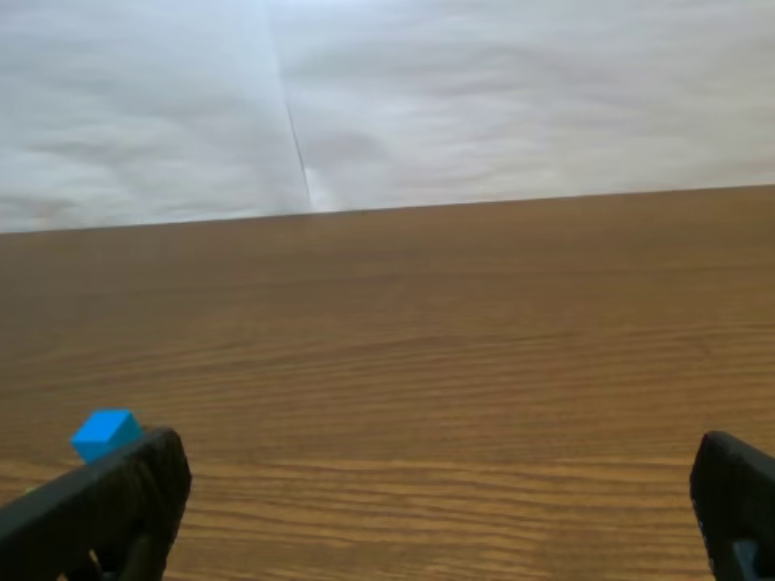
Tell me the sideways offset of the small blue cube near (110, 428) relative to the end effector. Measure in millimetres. About 211mm to the left, I think.
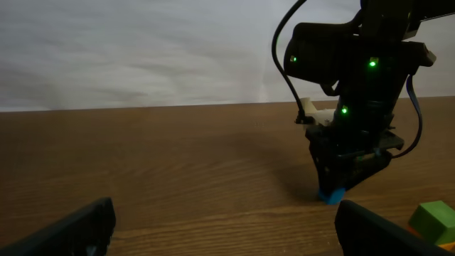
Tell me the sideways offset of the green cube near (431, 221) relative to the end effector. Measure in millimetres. About 188mm to the right, I think.
